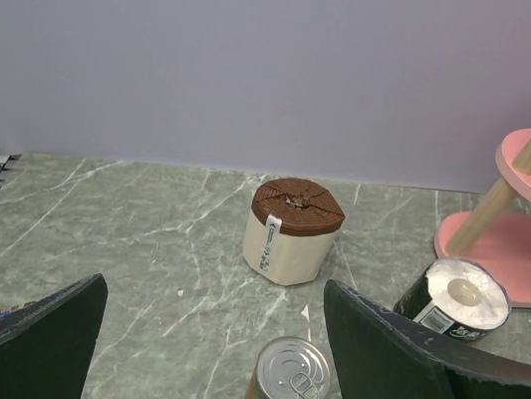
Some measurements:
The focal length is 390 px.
<question>Scanning the photo from top to bottom, which of the brown lid located at column 308, row 210 or the small metal can located at column 288, row 385 would you reach last?</question>
<answer>the small metal can</answer>
<question>Between the black-printed roll located at column 454, row 298 and the small metal can located at column 288, row 385, which has the smaller pixel column number, counting from the image's left edge: the small metal can located at column 288, row 385 or the black-printed roll located at column 454, row 298?</question>
<answer>the small metal can</answer>
<question>Sliding the black-printed roll located at column 454, row 298 away from the small metal can located at column 288, row 385? Push it left or right, as the camera sees it?</question>
<answer>right</answer>
<question>With a dark bar growing down from the image's top, would the black-printed roll located at column 454, row 298 stay uncovered longer than the small metal can located at column 288, row 385?</question>
<answer>no</answer>
